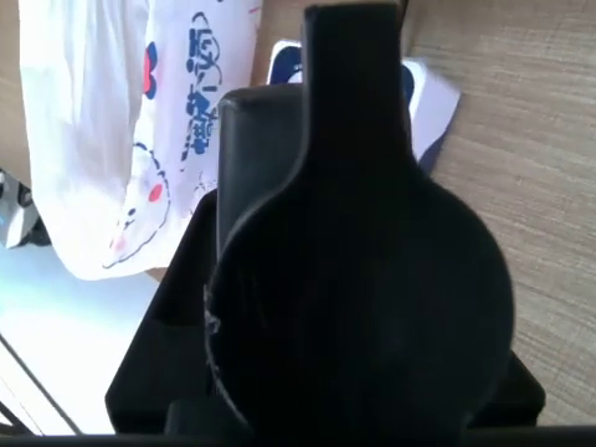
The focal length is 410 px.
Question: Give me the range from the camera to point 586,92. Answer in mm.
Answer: 212

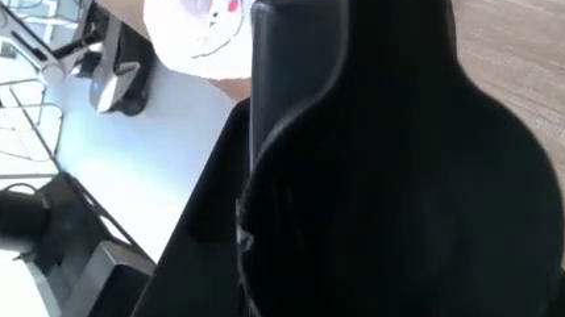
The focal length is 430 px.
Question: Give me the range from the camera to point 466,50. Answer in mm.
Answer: 325

